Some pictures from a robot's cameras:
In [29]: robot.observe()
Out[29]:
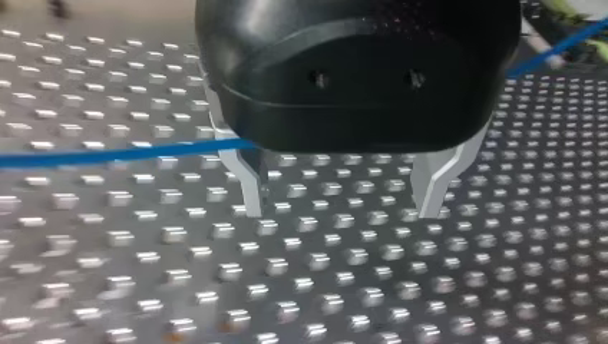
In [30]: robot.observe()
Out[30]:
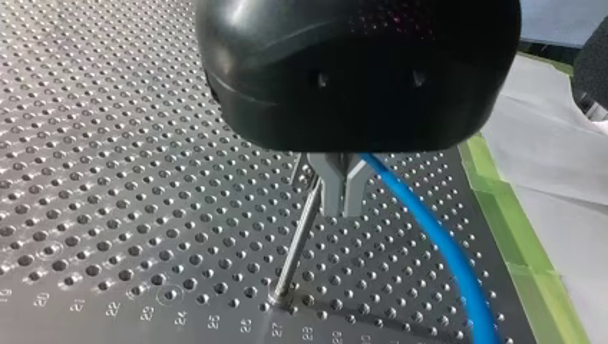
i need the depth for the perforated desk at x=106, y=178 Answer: about 0.336 metres
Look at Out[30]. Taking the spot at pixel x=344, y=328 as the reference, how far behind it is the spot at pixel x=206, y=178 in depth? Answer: about 0.073 metres
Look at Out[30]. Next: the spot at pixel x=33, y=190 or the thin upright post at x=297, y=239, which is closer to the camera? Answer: the thin upright post at x=297, y=239
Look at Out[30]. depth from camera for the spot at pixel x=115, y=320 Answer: about 0.256 metres
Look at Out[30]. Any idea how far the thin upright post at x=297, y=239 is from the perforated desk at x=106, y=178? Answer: about 0.174 metres
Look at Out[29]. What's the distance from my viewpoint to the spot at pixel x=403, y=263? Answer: about 0.207 metres
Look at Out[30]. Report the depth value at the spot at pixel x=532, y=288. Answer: about 0.362 metres
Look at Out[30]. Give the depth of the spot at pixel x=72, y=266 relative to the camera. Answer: about 0.274 metres
